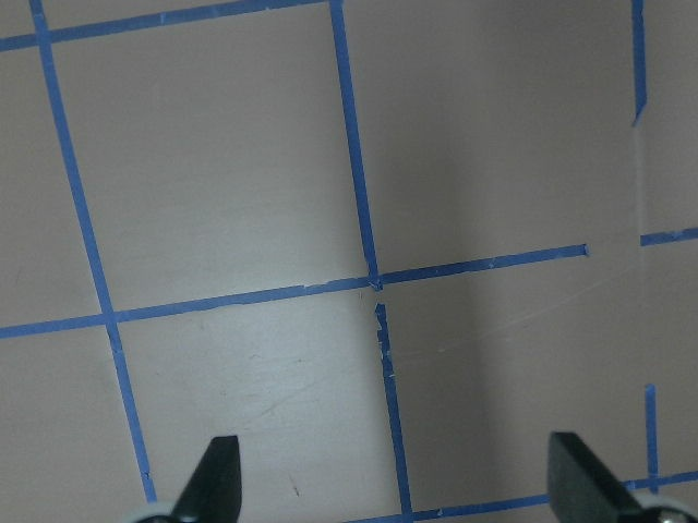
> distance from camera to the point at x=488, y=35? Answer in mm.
Maybe 409 mm.
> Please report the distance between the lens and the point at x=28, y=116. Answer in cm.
41.7 cm from the camera.
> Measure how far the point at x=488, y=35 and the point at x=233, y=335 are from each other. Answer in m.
Somewhere around 0.333 m.
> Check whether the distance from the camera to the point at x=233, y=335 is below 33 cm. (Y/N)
N.
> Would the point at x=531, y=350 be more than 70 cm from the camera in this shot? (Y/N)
N.
